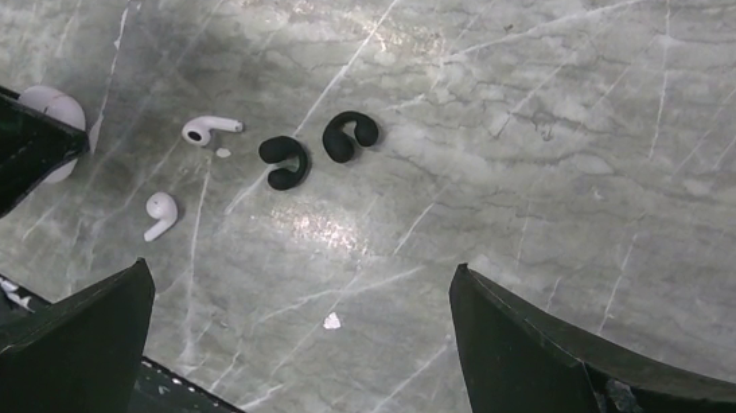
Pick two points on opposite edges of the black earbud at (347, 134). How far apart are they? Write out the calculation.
Real span ≈ 2.6 cm
Endpoints: (326, 149), (372, 118)
Span in pixels = √((372 - 326)² + (149 - 118)²) = 55 px
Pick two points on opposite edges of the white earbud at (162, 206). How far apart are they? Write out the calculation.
Real span ≈ 2.4 cm
Endpoints: (161, 234), (163, 192)
Span in pixels = √((163 - 161)² + (234 - 192)²) = 42 px
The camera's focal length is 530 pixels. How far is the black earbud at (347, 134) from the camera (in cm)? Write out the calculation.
Depth = focal length × real span / span in pixels = 530 × 2.6 / 55 = 25.1 cm
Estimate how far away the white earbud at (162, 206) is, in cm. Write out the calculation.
Depth = focal length × real span / span in pixels = 530 × 2.4 / 42 = 30.3 cm
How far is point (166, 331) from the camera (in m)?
0.311
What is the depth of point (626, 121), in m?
0.219
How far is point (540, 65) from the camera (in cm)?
22.8
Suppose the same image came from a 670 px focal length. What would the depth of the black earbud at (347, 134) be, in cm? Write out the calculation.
Depth = focal length × real span / span in pixels = 670 × 2.6 / 55 = 31.7 cm
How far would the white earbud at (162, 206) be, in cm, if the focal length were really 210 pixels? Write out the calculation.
Depth = focal length × real span / span in pixels = 210 × 2.4 / 42 = 12.0 cm
